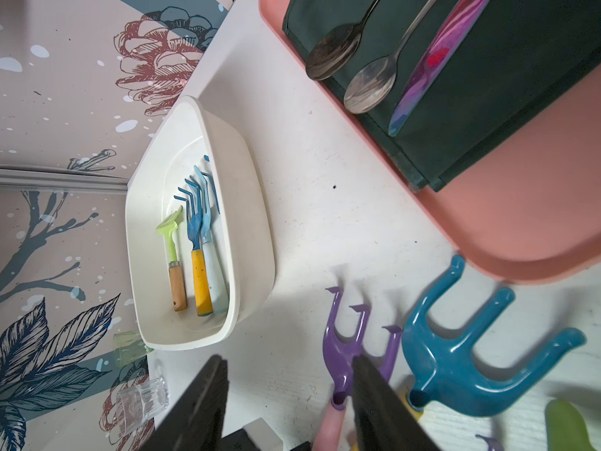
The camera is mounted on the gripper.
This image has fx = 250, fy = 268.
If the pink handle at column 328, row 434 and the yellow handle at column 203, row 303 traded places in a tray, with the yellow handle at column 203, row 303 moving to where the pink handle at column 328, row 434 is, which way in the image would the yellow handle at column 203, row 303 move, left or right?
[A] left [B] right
B
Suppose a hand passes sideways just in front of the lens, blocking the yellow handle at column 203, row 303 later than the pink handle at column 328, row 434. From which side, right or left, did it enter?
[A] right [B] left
A
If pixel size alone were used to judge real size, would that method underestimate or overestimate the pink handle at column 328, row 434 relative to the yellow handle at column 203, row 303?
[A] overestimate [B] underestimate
A
